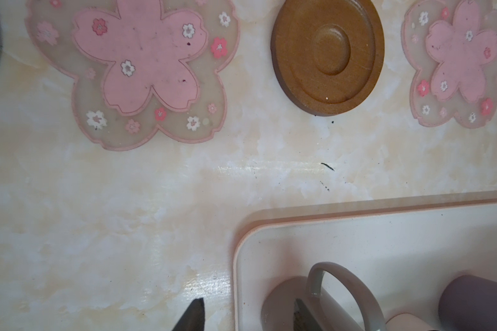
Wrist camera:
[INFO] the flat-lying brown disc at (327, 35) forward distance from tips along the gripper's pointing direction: 17.1 centimeters
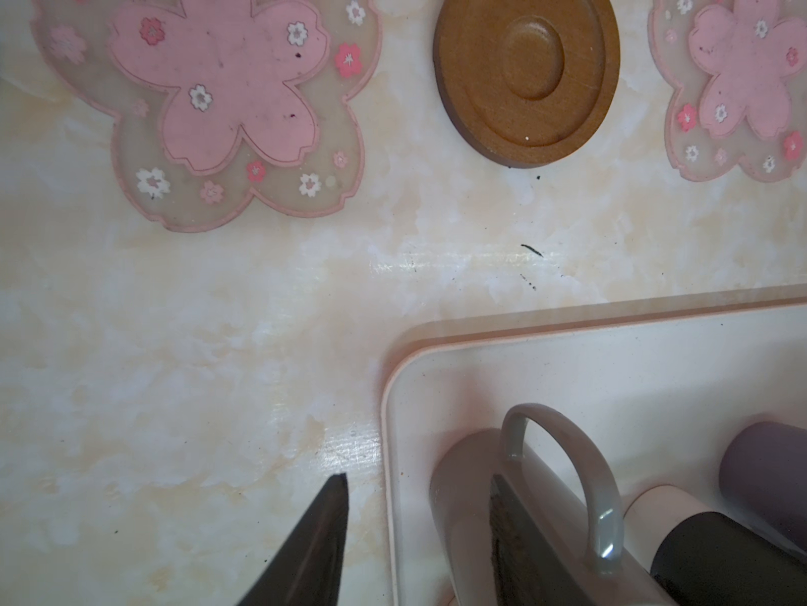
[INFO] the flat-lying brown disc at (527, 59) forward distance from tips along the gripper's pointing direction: 16.8 centimeters
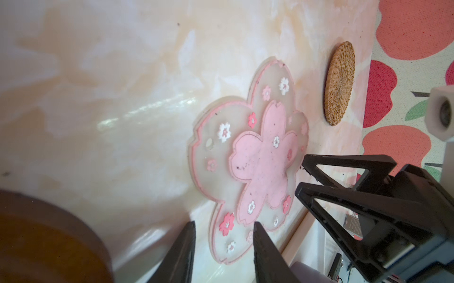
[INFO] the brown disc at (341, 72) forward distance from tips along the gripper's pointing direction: 17.2 centimeters
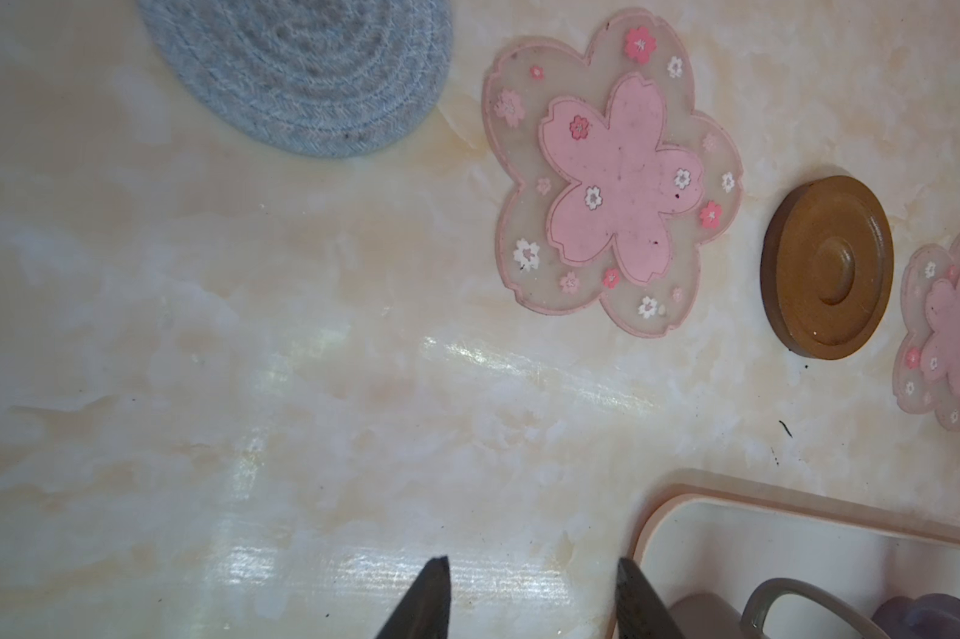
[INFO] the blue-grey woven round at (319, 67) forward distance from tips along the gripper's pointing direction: 12.5 centimeters
